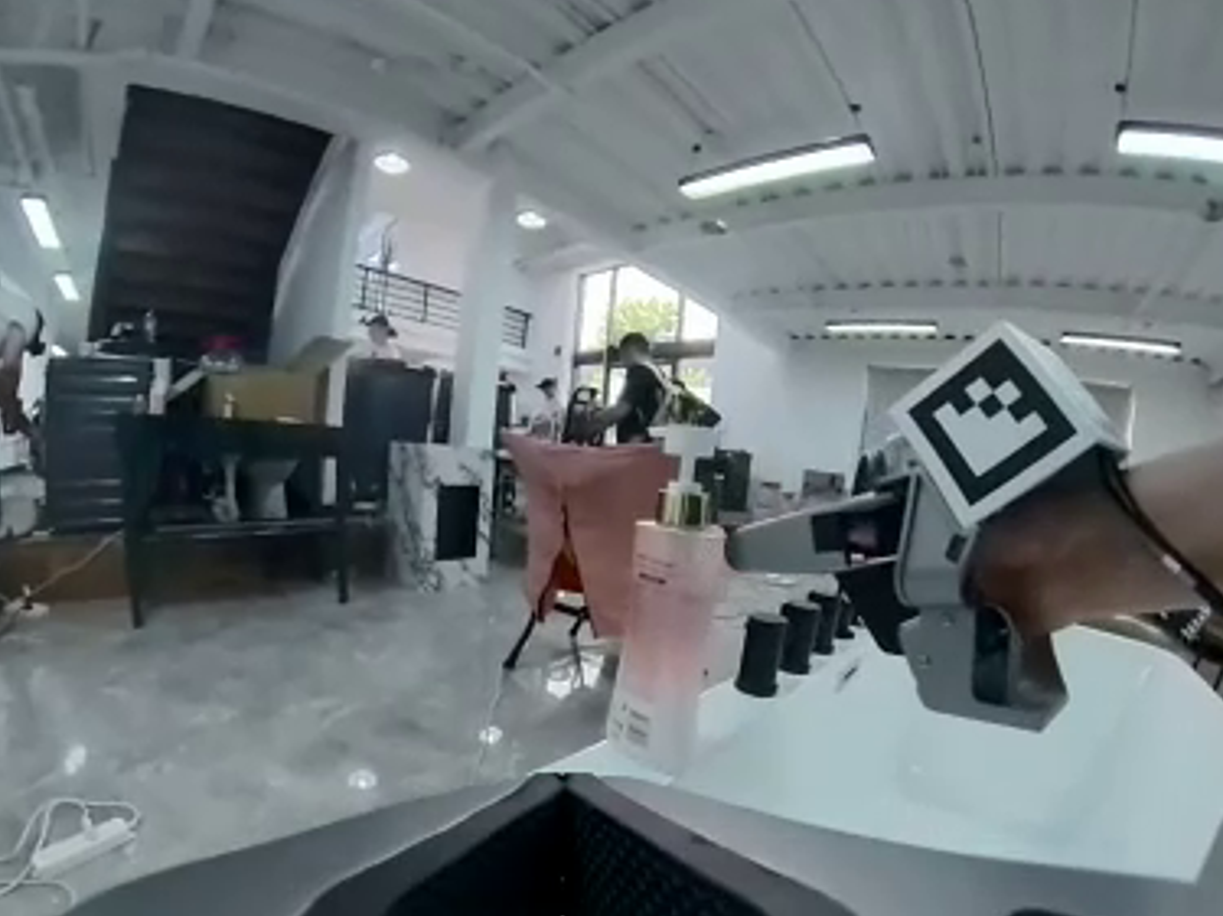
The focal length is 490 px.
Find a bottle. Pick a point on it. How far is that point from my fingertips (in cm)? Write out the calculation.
Where the fingertips would meet: pixel (589, 750), depth ≈ 11.0 cm
Bottle: pixel (679, 552), depth ≈ 34.2 cm
Ahead = object depth − fingertip depth = 34.2 − 11.0 = 23.2 cm
Right of the fingertips ≈ 8.0 cm
Down from the fingertips ≈ -3.3 cm
Total distance = √(ahead² + right² + down²) = √(23.2² + 8.0² + (-3.3)²) = 24.8 cm
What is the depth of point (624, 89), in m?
2.26
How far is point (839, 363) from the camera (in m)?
5.32
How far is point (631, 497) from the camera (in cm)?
141.0
